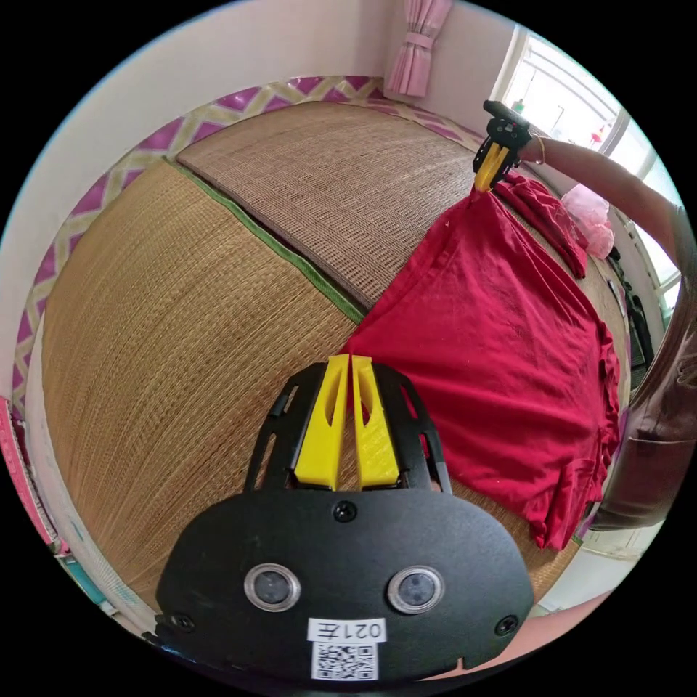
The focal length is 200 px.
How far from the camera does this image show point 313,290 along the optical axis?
0.21m

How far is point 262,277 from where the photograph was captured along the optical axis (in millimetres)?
212

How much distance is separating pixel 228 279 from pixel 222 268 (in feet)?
0.08

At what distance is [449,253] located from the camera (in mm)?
249

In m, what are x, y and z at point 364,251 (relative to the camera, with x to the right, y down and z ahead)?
(0.014, -0.130, 0.240)

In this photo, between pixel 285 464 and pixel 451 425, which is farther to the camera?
pixel 451 425

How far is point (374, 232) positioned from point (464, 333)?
7.06 inches

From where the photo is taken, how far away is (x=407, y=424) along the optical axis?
7.8 centimetres

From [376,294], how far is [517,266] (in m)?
0.26

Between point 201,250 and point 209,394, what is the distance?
0.671ft

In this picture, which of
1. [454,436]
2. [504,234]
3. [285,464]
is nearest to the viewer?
[285,464]

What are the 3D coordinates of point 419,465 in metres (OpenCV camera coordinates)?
(0.023, 0.039, 0.063)

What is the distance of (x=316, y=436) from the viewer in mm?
74

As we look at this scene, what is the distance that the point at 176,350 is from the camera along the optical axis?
0.18 meters

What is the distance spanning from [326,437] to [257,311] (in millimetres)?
175

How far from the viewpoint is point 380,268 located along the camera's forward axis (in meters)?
0.23

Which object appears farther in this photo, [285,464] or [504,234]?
[504,234]

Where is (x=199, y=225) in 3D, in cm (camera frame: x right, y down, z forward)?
(-24.9, -20.8, 23.2)

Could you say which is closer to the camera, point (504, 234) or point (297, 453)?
point (297, 453)

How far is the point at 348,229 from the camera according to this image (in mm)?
250

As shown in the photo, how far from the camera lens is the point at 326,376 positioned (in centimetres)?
10.4

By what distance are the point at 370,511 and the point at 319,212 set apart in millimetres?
335

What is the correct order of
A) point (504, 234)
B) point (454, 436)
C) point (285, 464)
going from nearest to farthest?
point (285, 464)
point (454, 436)
point (504, 234)
